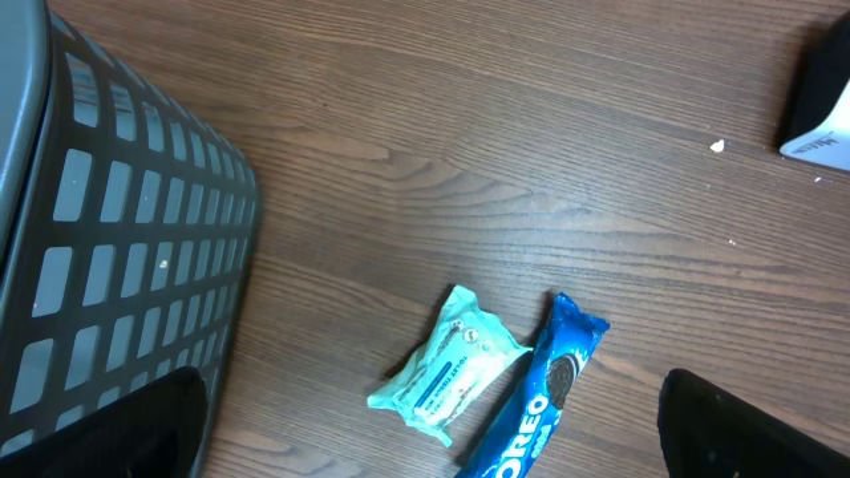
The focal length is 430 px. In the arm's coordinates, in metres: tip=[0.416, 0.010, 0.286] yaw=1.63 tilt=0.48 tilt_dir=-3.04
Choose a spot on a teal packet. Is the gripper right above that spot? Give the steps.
Teal packet: at (470, 349)
Where the gripper would land: (433, 284)
Error right in the picture: about 0.032 m
Error up in the picture: about -0.051 m
Picture right, in the arm's axes = (cos(yaw), sin(yaw)) = (cos(1.63), sin(1.63)) = (-0.059, 0.998)
Picture up, in the arm's axes = (-sin(yaw), cos(yaw)) = (-0.998, -0.059)
Move = error right * picture right + error up * picture up = 0.032 * (-0.059, 0.998) + (-0.051) * (-0.998, -0.059) = (0.049, 0.035) m
Target = tip + move = (0.416, 0.010) + (0.049, 0.035) = (0.465, 0.045) m
Length of the move = sqrt(0.049^2 + 0.035^2) = 0.060 m
Lined up (within 0.02 m)? 0.060 >= 0.02, so no
